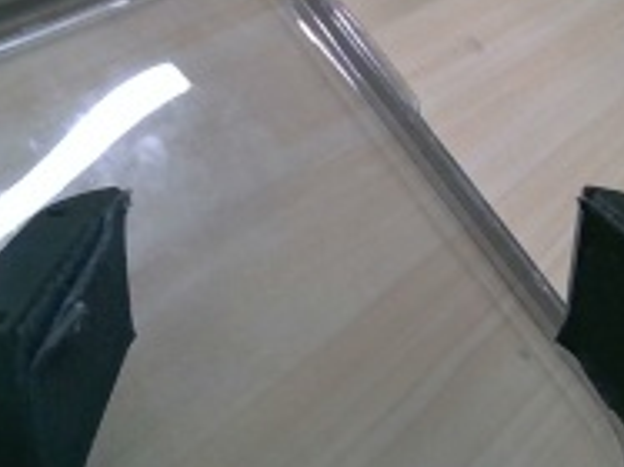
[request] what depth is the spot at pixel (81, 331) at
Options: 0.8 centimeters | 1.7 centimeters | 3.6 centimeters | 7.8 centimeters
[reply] 7.8 centimeters
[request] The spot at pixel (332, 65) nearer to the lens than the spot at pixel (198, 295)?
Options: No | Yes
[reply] No
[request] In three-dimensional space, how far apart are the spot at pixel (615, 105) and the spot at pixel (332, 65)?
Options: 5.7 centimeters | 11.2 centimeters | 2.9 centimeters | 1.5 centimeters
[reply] 11.2 centimeters
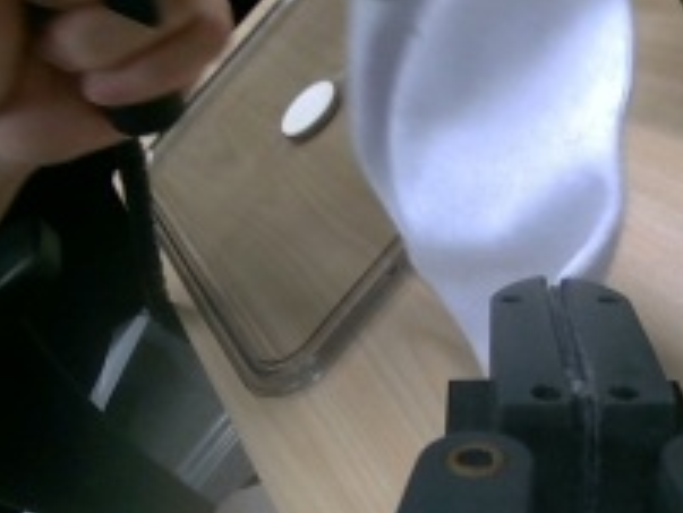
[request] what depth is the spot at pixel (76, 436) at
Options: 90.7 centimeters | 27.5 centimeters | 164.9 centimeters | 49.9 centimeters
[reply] 49.9 centimeters
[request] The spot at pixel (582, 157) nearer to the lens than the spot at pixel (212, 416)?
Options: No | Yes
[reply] Yes
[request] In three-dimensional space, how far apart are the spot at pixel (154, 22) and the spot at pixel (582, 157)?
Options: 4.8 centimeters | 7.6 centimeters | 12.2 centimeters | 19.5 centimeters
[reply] 12.2 centimeters
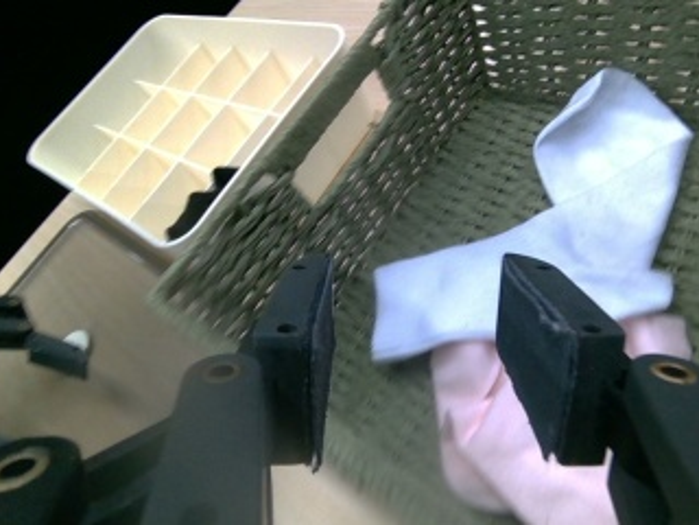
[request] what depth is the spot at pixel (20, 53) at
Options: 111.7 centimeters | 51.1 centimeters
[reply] 111.7 centimeters
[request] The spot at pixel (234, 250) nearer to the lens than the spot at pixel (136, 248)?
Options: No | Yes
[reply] Yes
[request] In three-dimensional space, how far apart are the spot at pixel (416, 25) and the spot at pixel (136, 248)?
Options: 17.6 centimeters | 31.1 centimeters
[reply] 31.1 centimeters
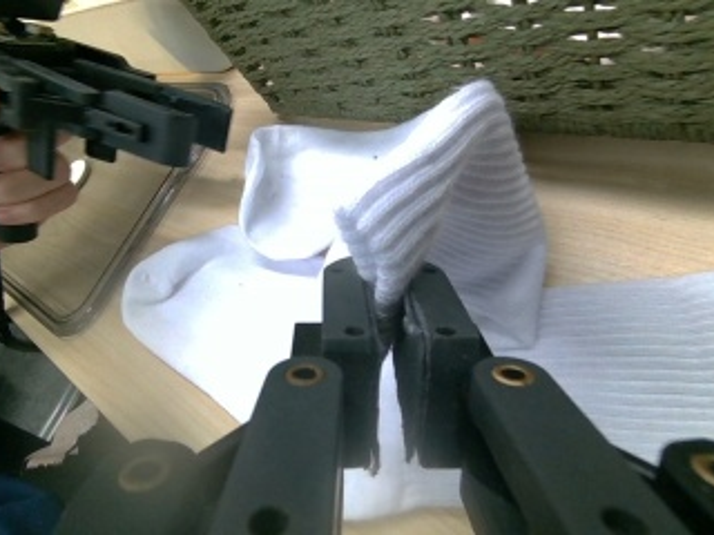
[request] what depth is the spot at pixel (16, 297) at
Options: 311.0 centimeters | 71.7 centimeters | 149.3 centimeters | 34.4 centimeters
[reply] 34.4 centimeters
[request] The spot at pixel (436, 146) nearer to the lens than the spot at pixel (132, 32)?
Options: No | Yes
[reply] Yes
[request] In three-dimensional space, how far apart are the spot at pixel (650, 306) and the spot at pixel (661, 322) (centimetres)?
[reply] 0.6 centimeters
